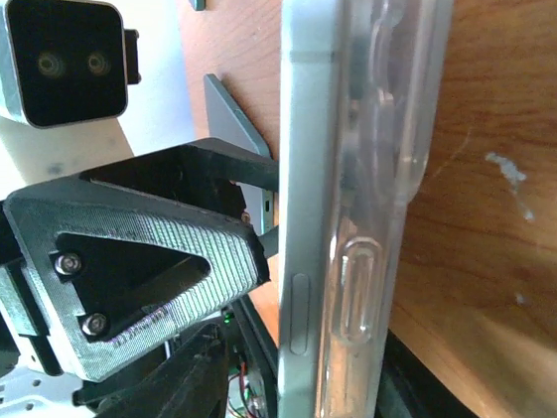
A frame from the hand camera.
Quick sanity check: pixel (236, 76) more than 0.1 m out from the camera? Answer yes or no. Yes
Okay, how far behind pixel (542, 335) does pixel (135, 79) sit? (Unit: m) Number only. 0.098
Need depth of pixel (151, 54) from the camera. (Unit: m) Number only. 0.582
